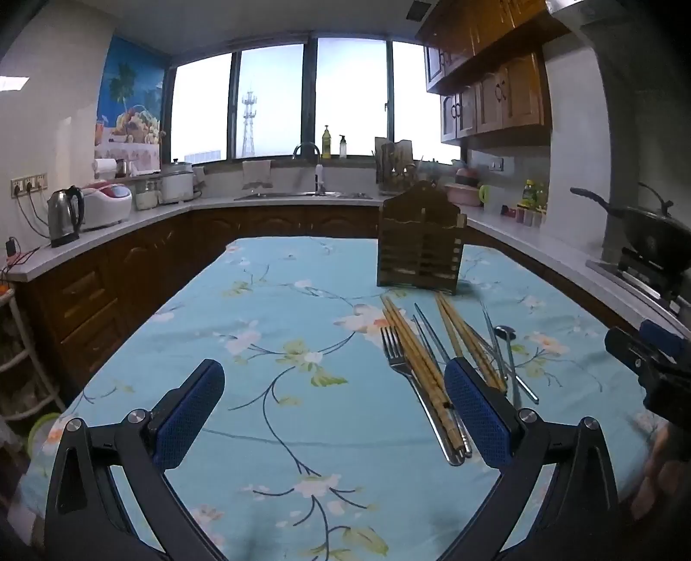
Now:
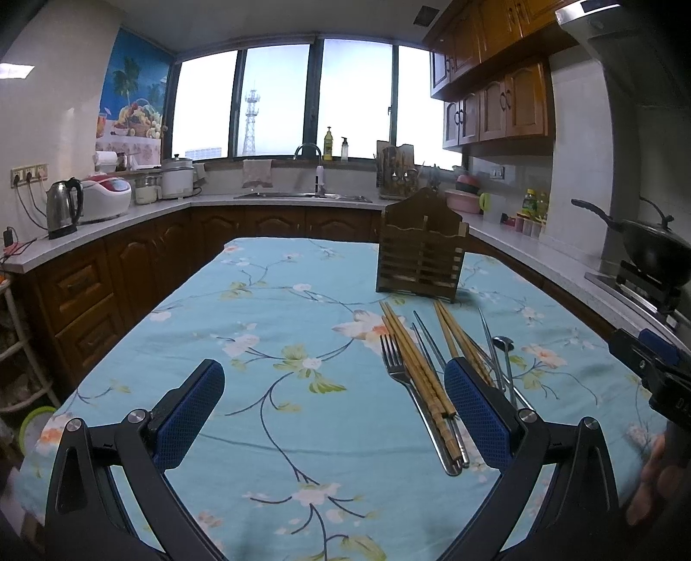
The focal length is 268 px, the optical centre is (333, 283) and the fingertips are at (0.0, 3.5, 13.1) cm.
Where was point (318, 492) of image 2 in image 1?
[319, 483]
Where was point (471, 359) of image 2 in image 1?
[472, 349]
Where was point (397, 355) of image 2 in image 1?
[398, 346]
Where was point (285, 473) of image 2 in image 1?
[287, 465]
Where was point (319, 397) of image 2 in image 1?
[320, 390]
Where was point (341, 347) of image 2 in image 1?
[342, 341]
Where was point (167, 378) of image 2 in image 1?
[170, 376]
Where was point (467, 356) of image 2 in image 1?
[468, 346]
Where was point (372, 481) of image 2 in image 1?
[373, 472]
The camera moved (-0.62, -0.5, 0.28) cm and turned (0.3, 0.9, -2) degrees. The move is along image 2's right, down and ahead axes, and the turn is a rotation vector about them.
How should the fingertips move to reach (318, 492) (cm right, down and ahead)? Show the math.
Same point in image 1: (319, 483)
Lens distortion: too large to triangulate
Depth by eye ≈ 13.9 cm
Right of the camera ≈ -1.0 cm
Down from the camera ≈ 14.0 cm
From the fingertips = (right, down, depth) − fingertips = (-1.0, 14.0, 13.9) − (0.0, 3.5, 13.1) = (-1.0, 10.5, 0.8) cm
Would the fingertips close on that exact spot? no
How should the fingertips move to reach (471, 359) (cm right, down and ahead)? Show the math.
Same point in image 1: (472, 349)
Lens distortion: too large to triangulate
Depth by eye ≈ 27.6 cm
Right of the camera ≈ 16.3 cm
Down from the camera ≈ 8.9 cm
From the fingertips = (right, down, depth) − fingertips = (16.3, 8.9, 27.6) − (0.0, 3.5, 13.1) = (16.3, 5.4, 14.5) cm
Would the fingertips close on that exact spot? no
